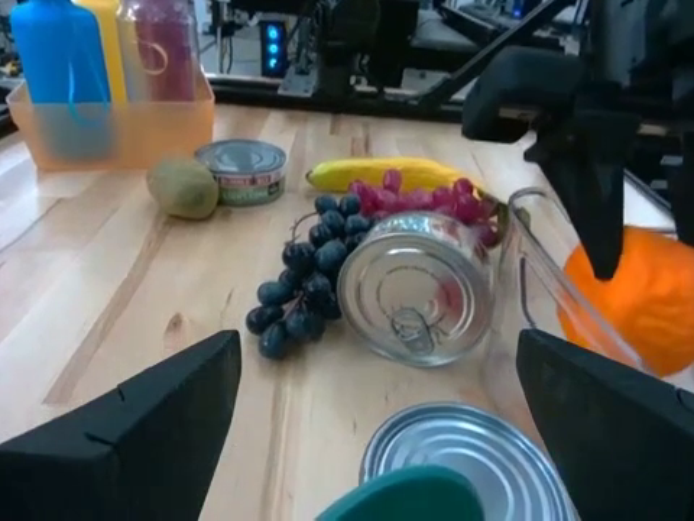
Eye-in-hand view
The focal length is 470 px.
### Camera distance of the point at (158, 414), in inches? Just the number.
2.6

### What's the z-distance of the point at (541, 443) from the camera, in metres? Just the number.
0.234

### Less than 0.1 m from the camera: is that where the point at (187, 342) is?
no

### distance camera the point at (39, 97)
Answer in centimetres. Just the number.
42.8

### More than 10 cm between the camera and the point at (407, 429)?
yes

